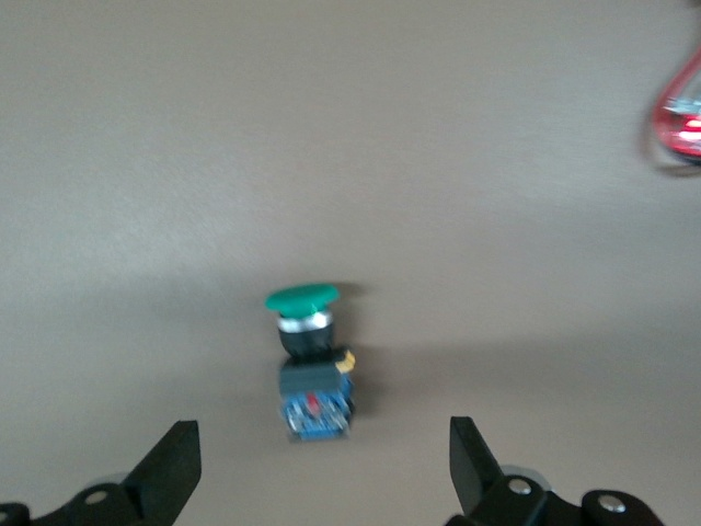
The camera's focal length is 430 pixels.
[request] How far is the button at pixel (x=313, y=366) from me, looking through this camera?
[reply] about 8.6 in
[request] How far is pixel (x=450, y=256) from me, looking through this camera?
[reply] about 9.1 in
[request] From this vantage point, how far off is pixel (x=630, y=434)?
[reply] about 9.0 in
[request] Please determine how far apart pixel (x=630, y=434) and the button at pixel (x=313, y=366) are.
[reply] about 6.9 in
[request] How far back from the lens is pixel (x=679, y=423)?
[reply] about 8.9 in
